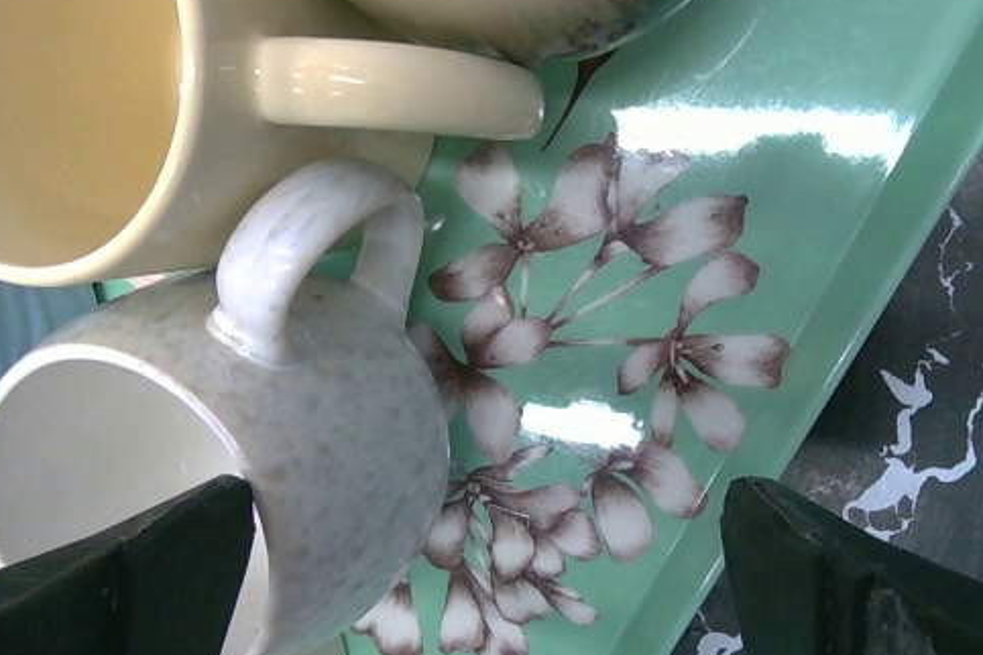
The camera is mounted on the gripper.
The flowered tray at pixel <658, 279> would end up on which side, left or right, if the picture were turned through 180°?
left
Turning the picture 90 degrees anticlockwise into portrait, which half would hold the off-white cup at pixel <106, 72>, the bottom or top?
bottom
If someone accidentally deleted half the image and the off-white cup at pixel <106, 72> vanished, which half went, left or right?
left
Which way should the camera pan to push the speckled grey mug at pixel <269, 373> out of the frame as quickly as possible: left or right?
right
